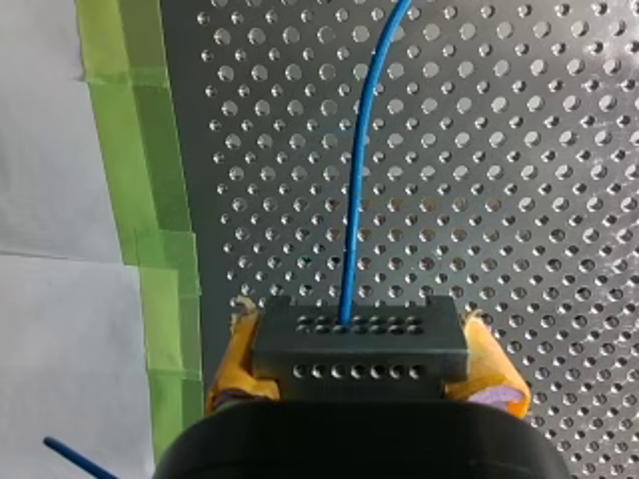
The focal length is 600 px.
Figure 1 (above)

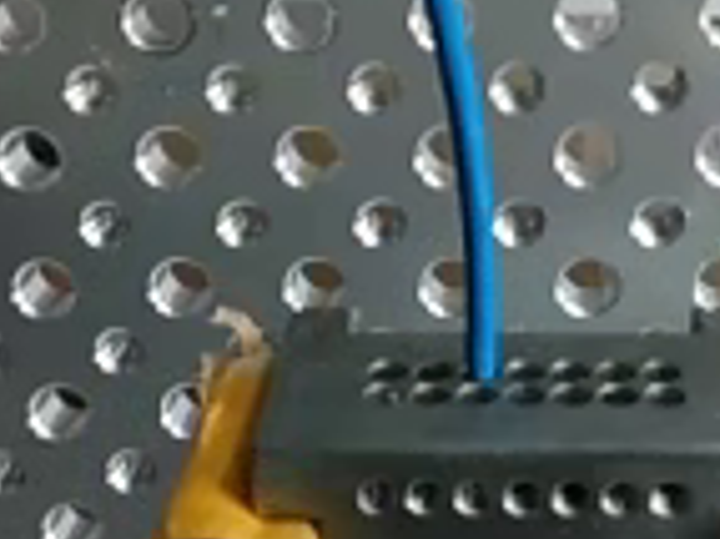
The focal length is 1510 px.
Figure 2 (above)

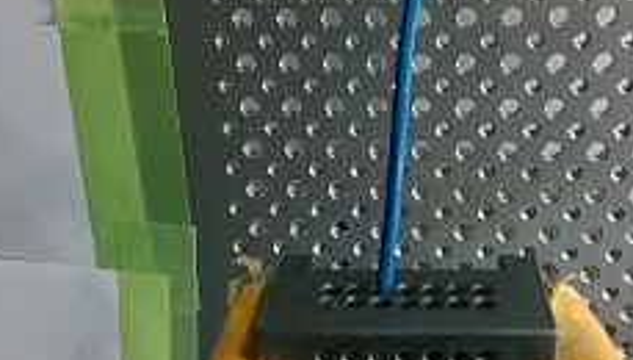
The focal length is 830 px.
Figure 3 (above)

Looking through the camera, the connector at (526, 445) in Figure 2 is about one hundred sixteen millimetres away.
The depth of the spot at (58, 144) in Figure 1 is three hundred ninety-one millimetres.
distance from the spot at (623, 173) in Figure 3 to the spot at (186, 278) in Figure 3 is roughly two hundred eighteen millimetres
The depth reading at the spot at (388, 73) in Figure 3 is three hundred seventy-four millimetres.
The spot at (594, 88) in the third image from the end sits three hundred thirty-nine millimetres from the camera.
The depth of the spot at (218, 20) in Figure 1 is three hundred fifty-two millimetres.
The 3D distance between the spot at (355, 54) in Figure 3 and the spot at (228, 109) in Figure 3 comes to sixty-five millimetres.
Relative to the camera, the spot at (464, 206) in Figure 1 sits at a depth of three hundred seventy-four millimetres.
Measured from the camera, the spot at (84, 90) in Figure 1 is three hundred seventy-seven millimetres away.
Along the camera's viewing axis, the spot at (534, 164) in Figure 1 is three hundred fifty-six millimetres out.
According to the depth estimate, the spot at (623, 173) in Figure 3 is three hundred sixty-nine millimetres from the camera.
